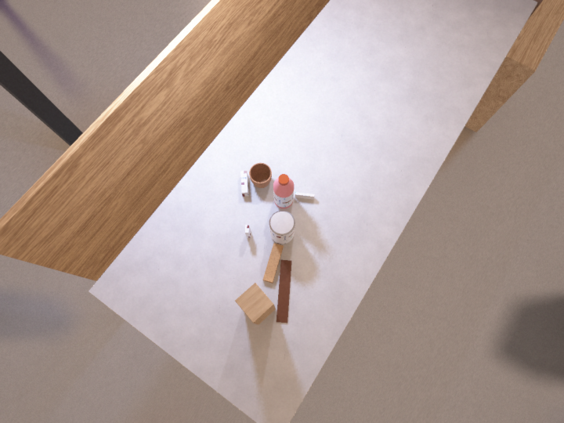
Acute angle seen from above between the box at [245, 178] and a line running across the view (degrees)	86
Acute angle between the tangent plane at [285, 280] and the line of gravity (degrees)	90
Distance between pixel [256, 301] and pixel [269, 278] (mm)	195
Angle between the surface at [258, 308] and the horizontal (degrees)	0
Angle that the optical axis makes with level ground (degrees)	71
